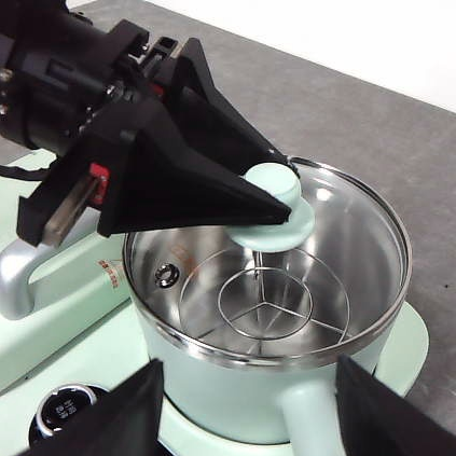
Prompt: What advance is still needed to bring the fingertips level with the chrome handle at <14, 266>?
Response: 158 mm

Prompt: For alignment with the pot handle at <308, 403>, what lateral step should the arm take?
Response: Right by 28 mm

Prompt: Sideways move to line up with the chrome handle at <14, 266>, please.
Response: Left by 136 mm

Prompt: To center the gripper's aim on the pot handle at <308, 403>, which vertical direction in the camera picture?
Response: Down

